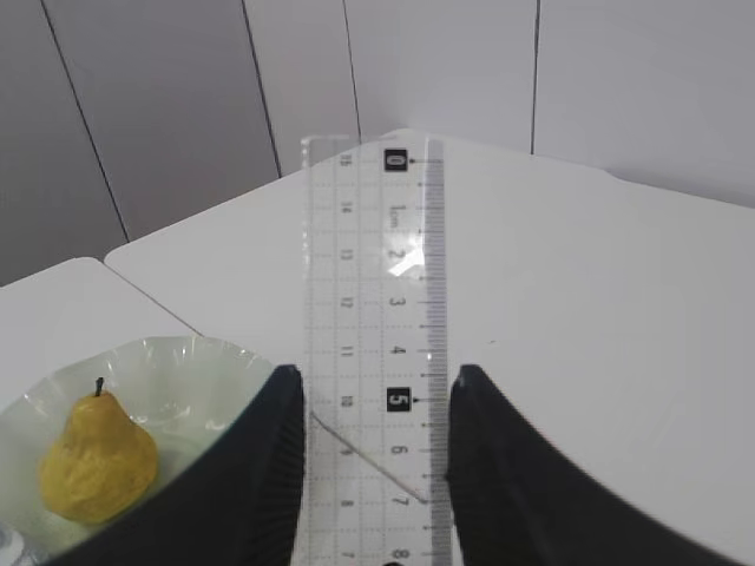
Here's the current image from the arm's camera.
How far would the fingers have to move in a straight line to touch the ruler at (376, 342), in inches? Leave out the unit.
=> 0.3
